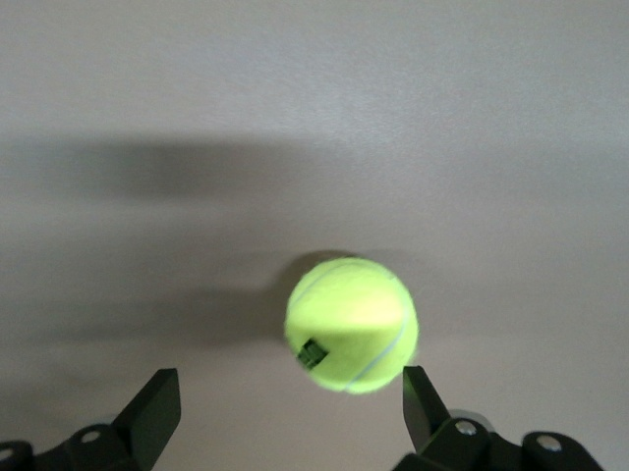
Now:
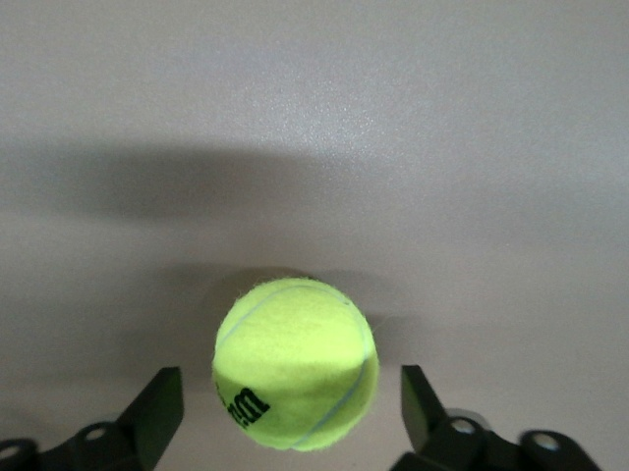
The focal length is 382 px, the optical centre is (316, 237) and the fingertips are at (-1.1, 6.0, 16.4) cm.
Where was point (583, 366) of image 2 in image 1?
[590, 316]
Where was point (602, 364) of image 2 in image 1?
[606, 314]
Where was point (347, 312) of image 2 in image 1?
[391, 283]
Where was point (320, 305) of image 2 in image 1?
[369, 277]
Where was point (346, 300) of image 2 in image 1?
[390, 274]
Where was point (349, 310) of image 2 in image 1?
[393, 282]
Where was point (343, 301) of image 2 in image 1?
[388, 275]
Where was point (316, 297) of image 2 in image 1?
[366, 272]
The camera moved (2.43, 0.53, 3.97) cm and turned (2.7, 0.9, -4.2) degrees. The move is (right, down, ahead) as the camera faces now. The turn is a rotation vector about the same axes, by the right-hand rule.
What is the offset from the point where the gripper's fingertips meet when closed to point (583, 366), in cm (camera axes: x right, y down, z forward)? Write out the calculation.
In image 1: (590, 316)
Lens distortion: small
With the camera's turn undone = (590, 316) rotated by (-2.7, -0.9, 4.2) degrees = (577, 354)
Parallax in y = 354 − 366 = -12 px
Pixels from centre = 354 − 237 = 117 px
Depth = (focal length × move down − pixels from centre × move ahead) / parallax = (382 × 0.53 − 117 × 3.97) / (-12) = (202.46 − 464.49) / (-12) = -262.03 / (-12) = 21.8 cm
Right of the camera ≈ 15.4 cm
Down from the camera ≈ 7.5 cm
Offset = (right, down, depth) − fingertips = (15.4, 7.5, 21.8) − (-1.1, 6.0, 16.4) = (16.5, 1.5, 5.4) cm
Is that point where the fingertips would close? no
